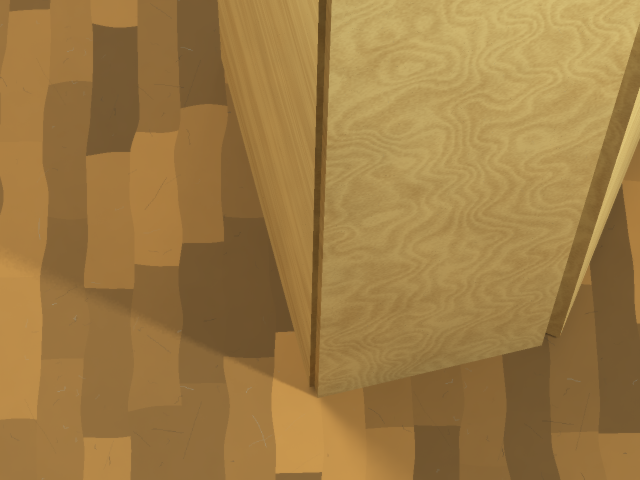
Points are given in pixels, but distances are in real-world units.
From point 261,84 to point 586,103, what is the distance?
0.249m

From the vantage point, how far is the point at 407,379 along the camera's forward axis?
1.381m

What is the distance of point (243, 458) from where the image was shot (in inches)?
53.42

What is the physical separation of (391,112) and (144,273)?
426mm

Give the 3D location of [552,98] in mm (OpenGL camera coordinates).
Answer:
(118, 72, -1053)

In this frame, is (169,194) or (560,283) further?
(169,194)

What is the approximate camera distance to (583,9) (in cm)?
97.5

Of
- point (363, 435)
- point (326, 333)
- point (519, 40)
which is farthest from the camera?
point (363, 435)

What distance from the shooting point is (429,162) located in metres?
1.085

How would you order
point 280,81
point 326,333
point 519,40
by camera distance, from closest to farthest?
point 519,40, point 280,81, point 326,333

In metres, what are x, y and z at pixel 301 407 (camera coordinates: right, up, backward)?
(-0.012, -0.111, -1.372)

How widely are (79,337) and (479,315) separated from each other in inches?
10.80

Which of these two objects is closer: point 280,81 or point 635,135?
point 280,81

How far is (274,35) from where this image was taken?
112.2 centimetres

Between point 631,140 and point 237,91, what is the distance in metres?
0.283

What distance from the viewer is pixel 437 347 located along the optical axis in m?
1.344

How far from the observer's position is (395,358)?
134.3 cm

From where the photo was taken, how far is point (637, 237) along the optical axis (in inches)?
56.13

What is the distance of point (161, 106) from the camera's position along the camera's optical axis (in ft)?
4.798

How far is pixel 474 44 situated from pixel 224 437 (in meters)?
0.463

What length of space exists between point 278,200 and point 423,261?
13.4 centimetres

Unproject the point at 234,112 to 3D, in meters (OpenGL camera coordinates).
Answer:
(-0.060, 0.090, -1.461)
